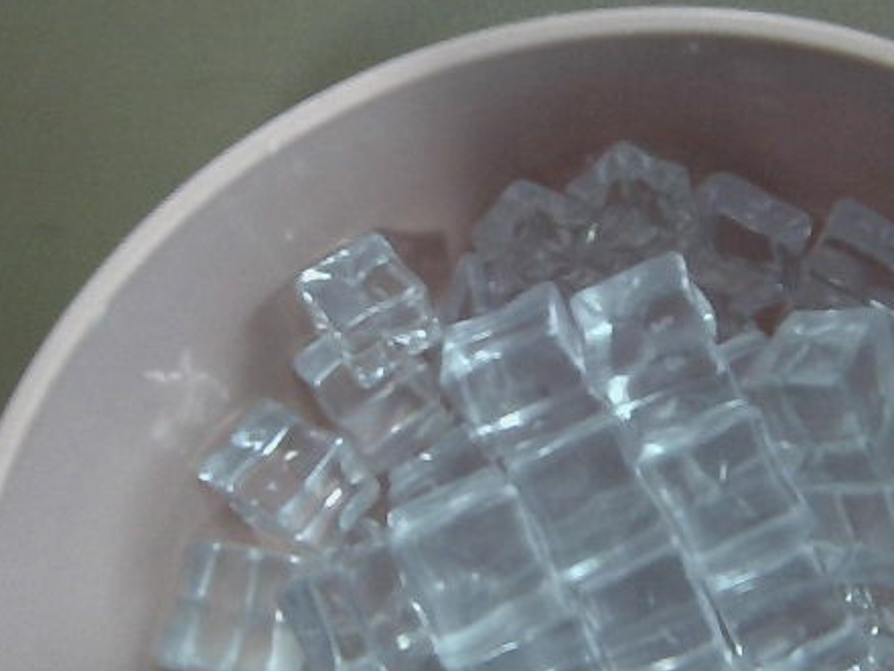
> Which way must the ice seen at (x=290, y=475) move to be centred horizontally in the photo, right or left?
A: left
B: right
B: right
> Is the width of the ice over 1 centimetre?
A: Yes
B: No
A: Yes
